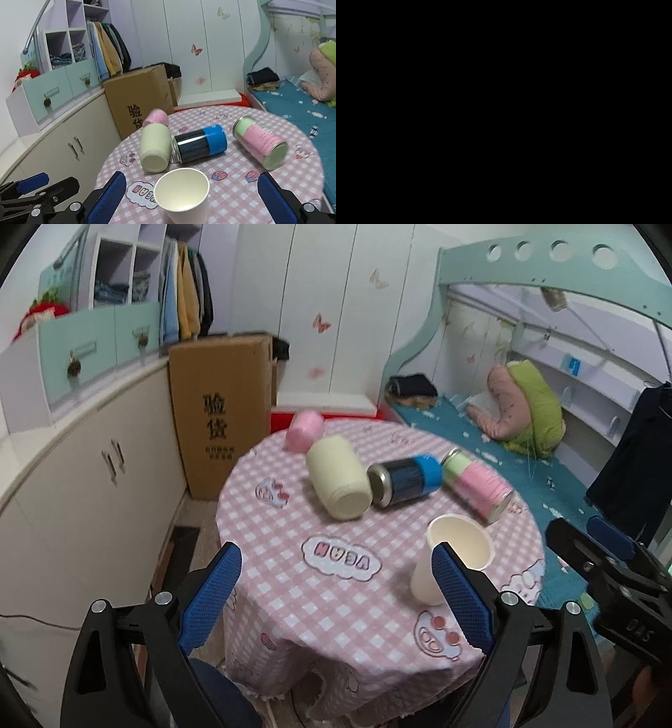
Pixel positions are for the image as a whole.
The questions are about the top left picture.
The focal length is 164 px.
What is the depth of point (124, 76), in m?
1.081
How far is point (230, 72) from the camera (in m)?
1.707
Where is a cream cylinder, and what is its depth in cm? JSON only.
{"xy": [155, 149], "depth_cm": 32.7}
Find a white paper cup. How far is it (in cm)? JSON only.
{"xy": [184, 200], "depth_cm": 22.3}
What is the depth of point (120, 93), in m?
1.124
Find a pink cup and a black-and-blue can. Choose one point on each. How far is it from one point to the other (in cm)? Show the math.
Pink cup: at (156, 117), depth ≈ 50.4 cm
Black-and-blue can: at (200, 143), depth ≈ 34.1 cm
Gap in the image plane ≈ 14.1 cm
Depth gap = 50.4 − 34.1 = 16.3 cm
Straight-line distance = √(gap in the image plane² + depth gap²) = √(14.1² + 16.3²) = 21.6 cm
